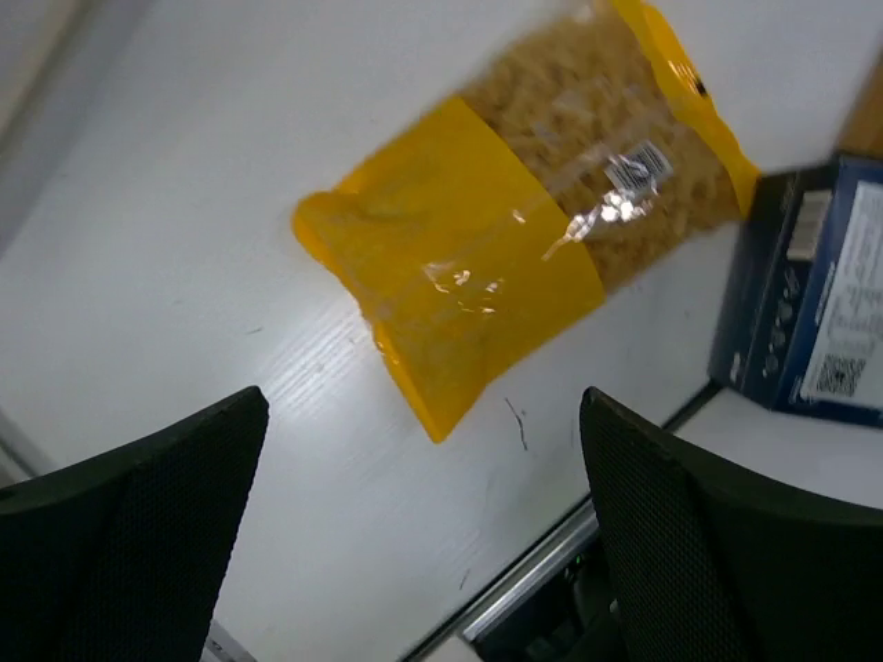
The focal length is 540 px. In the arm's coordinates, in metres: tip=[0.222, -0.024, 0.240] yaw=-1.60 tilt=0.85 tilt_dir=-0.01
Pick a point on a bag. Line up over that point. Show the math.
Bag: pixel (547, 182)
Going straight down, the gripper lands at: (441, 352)
Offset right in the picture ≈ 0.061 m
Offset up in the picture ≈ 0.100 m
Picture right, in the arm's axes = (cos(yaw), sin(yaw)) = (cos(-1.60), sin(-1.60)) = (-0.029, -1.000)
Picture up, in the arm's axes = (-sin(yaw), cos(yaw)) = (1.000, -0.029)
Move = offset right × picture right + offset up × picture up = 0.061 × (-0.029, -1.000) + 0.100 × (1.000, -0.029) = (0.098, -0.064) m
Goal = tip + move = (0.222, -0.024) + (0.098, -0.064) = (0.320, -0.088) m
Length of the move = √(0.098² + (-0.064)²) = 0.117 m
Lined up already (within 0.02 m)? 0.117 ≥ 0.02, so no
